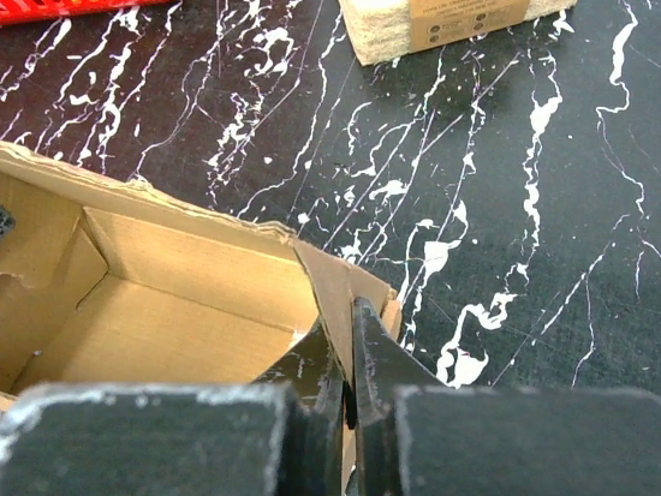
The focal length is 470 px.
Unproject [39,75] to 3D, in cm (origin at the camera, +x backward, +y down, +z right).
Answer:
(-37.2, -13.3, -22.4)

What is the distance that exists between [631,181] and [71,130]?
0.365 meters

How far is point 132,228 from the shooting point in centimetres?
24.3

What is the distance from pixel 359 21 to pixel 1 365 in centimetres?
26.6

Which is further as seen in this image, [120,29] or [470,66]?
[120,29]

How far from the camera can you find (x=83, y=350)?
0.259m

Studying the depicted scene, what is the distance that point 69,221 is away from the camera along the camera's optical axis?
0.241 metres

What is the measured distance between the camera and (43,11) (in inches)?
14.69

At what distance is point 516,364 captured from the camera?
227 mm

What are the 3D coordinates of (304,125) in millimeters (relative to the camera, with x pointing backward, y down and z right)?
(-305, -79, -16)

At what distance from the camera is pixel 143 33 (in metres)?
0.366

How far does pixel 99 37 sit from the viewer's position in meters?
0.374

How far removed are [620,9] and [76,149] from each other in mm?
375

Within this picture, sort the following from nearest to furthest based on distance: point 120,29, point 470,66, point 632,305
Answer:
point 632,305, point 470,66, point 120,29

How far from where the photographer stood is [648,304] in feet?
0.733

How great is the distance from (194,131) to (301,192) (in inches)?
3.65

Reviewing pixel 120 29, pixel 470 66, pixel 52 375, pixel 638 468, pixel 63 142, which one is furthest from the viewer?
pixel 120 29

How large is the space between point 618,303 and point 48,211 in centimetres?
28.1

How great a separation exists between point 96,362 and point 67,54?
0.835ft

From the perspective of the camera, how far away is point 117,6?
369mm

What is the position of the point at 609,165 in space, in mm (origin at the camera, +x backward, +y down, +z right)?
(-253, -46, 156)

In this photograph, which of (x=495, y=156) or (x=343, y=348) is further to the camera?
(x=495, y=156)
